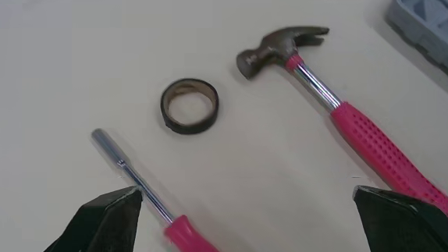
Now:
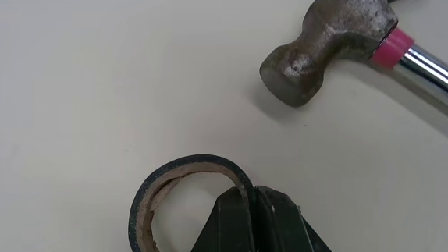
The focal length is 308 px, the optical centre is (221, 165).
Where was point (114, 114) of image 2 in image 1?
[163, 62]
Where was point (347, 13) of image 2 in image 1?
[277, 43]
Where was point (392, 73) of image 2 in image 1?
[294, 75]
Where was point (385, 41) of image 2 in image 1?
[290, 58]
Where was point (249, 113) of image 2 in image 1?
[227, 76]
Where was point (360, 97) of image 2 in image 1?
[278, 81]
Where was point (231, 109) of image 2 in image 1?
[219, 72]
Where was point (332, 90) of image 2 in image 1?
[266, 75]
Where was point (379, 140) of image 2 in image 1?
[282, 101]
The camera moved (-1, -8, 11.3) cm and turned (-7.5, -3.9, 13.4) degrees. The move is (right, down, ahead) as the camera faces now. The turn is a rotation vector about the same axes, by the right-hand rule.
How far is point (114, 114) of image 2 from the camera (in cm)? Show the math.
Match in image 1: (163, 62)
Lens distortion: small
Without the rotation = (163, 62) rotated by (7.5, 3.9, -13.4) degrees = (154, 32)
Parallax in y = 32 - 114 = -82 px
Pixels from centre = 32 - 165 = -133 px
Depth = (focal length * move down - pixels from centre * move ahead) / parallax = (308 * (-8) - (-133) * 11.3) / (-82) = (-2464 - (-1502.9)) / (-82) = -961.1 / (-82) = 11.7 cm
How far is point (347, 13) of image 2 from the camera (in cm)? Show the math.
Match in image 1: (277, 43)
Lens distortion: small
Without the rotation = (277, 43) rotated by (7.5, 3.9, -13.4) degrees = (266, -21)
Parallax in x = 266 - 347 = -81 px
Pixels from centre = 266 - 221 = 45 px
Depth = (focal length * move right - pixels from centre * move ahead) / parallax = (308 * (-1) - 45 * 11.3) / (-81) = (-308 - 508.5) / (-81) = -816.5 / (-81) = 10.1 cm
